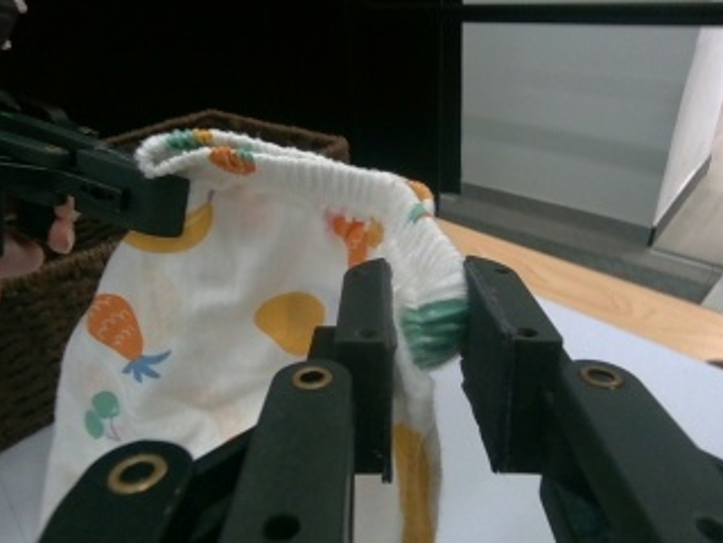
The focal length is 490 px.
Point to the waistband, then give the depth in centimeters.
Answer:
(434, 324), 10.3 centimeters

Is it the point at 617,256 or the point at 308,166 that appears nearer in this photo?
the point at 308,166

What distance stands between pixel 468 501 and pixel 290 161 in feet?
0.73

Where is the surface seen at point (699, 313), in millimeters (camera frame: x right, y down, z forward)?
(303, 37, 426)

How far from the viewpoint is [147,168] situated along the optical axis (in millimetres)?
171

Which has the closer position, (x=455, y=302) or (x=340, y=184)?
(x=455, y=302)

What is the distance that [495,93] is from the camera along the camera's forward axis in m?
1.75

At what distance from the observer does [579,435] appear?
6.4cm

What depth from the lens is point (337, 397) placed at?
6.6 centimetres

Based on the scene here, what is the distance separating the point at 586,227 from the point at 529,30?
0.70 metres

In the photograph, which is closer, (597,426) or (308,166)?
(597,426)

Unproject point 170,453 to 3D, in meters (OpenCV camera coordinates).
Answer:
(-0.024, 0.023, 0.062)

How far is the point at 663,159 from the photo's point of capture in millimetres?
1487

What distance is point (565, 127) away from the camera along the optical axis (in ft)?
5.39

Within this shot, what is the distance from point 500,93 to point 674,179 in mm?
667

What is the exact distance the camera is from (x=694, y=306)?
43.4cm

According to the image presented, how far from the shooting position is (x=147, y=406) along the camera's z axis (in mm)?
203

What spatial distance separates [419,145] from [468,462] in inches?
54.05
